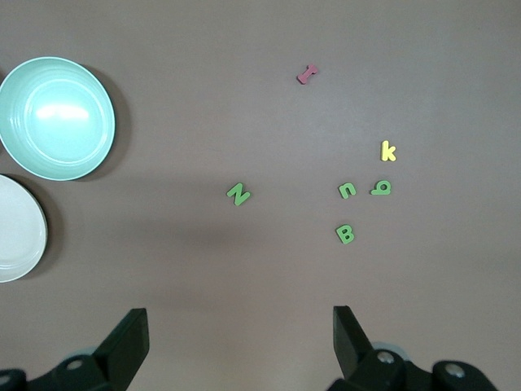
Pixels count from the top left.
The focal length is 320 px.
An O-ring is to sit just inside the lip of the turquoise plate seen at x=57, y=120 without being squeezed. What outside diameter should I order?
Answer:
0.19 metres
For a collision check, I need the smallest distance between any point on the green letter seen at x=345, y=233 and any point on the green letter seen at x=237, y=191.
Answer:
0.16 metres
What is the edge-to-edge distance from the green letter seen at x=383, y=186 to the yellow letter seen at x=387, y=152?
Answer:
0.03 metres
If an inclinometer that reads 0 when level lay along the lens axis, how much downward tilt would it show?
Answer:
81°
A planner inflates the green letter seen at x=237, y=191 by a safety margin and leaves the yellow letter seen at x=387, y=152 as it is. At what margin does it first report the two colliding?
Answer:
0.23 metres
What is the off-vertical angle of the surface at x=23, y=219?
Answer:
87°
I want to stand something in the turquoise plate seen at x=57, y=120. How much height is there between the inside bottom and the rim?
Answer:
0.02 metres
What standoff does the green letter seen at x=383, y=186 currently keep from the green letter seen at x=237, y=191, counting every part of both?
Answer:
0.21 metres
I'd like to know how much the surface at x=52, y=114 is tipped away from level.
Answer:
1°
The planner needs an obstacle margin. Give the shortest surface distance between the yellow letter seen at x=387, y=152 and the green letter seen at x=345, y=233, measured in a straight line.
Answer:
0.12 metres
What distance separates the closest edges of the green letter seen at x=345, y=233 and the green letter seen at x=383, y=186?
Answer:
0.07 metres
